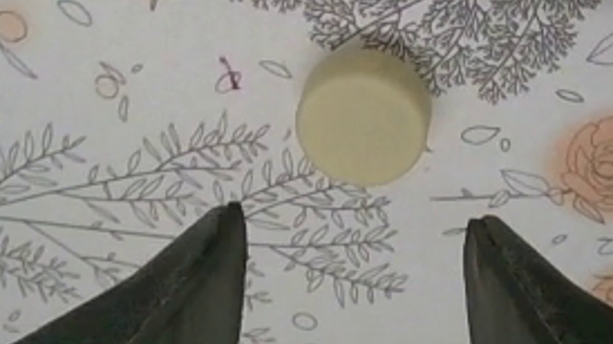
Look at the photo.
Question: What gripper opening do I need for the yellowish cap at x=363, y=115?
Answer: roughly 28 millimetres

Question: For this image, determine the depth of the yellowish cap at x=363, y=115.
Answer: roughly 193 millimetres

